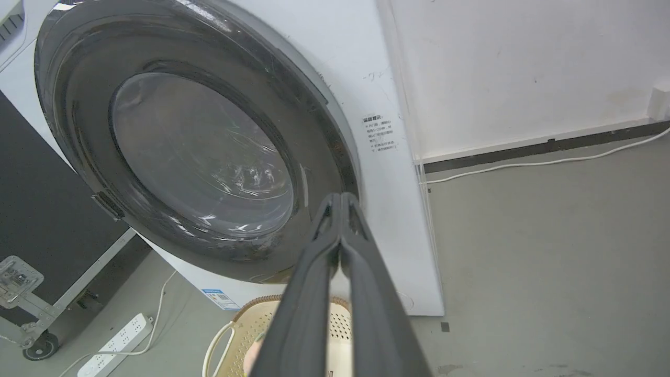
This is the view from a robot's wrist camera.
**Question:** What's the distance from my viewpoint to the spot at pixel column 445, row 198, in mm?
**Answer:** Its depth is about 830 mm.

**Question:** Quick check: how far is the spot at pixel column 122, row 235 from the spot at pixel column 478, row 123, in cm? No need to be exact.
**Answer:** Best guess: 146 cm.

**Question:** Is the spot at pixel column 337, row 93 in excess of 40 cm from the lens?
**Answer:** no

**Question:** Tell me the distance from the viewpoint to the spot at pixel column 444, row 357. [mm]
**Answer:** 499 mm, roughly.

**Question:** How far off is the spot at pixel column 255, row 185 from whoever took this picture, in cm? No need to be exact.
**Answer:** It's about 45 cm away.

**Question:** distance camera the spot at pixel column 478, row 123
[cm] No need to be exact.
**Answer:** About 80 cm.

